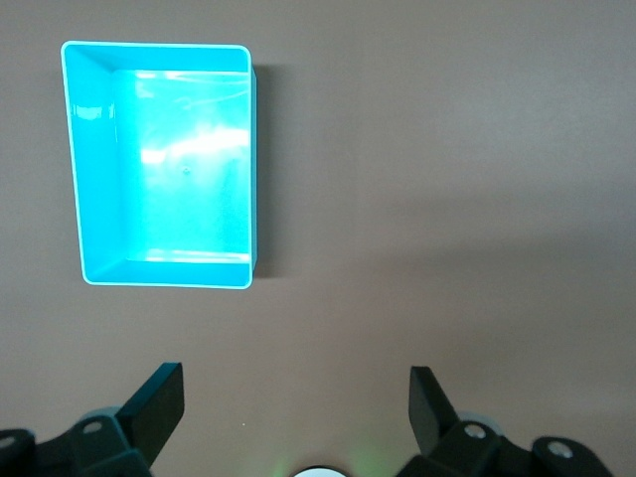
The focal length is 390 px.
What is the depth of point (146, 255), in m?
0.637
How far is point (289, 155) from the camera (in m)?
0.605
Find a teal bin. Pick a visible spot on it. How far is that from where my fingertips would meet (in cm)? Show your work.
Where the fingertips would meet: pixel (296, 388), depth ≈ 16.4 cm
Teal bin: pixel (162, 114), depth ≈ 59.3 cm
Forward = object depth − fingertip depth = 59.3 − 16.4 = 42.9 cm
Right of the fingertips ≈ -23.5 cm
Down from the fingertips ≈ -26.0 cm
Straight-line distance = √(forward² + right² + down²) = √(42.9² + (-23.5)² + (-26.0)²) = 55.4 cm
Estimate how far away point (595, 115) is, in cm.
59.4
